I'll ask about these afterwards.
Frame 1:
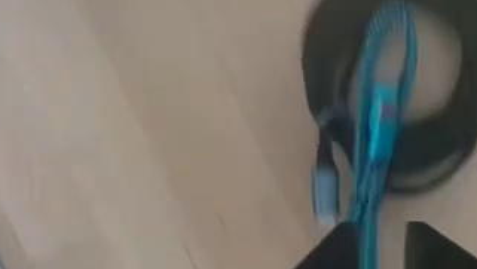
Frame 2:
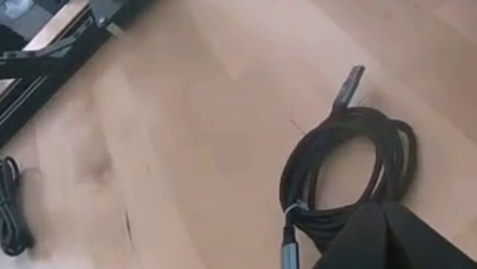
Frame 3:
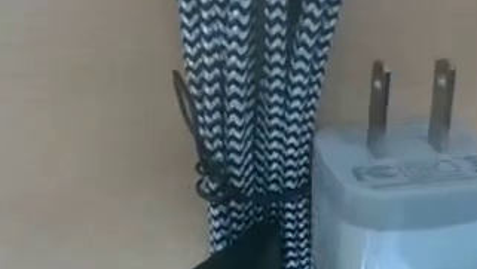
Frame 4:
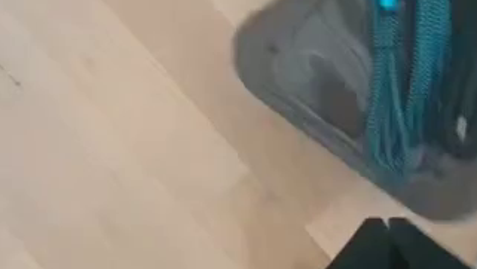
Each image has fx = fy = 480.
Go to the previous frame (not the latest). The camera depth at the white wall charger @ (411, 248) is 0.075m.
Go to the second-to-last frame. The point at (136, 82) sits 0.087m from the camera.
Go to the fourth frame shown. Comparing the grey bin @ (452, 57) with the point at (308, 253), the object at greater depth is the point at (308, 253).
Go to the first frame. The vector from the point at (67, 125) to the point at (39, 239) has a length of 0.063m.
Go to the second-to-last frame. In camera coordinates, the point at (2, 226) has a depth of 0.094m.
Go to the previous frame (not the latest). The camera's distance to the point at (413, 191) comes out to 0.073m.
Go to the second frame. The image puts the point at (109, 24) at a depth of 0.600m.
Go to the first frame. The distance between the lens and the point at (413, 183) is 0.204m.
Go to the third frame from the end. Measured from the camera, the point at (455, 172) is 0.253m away.
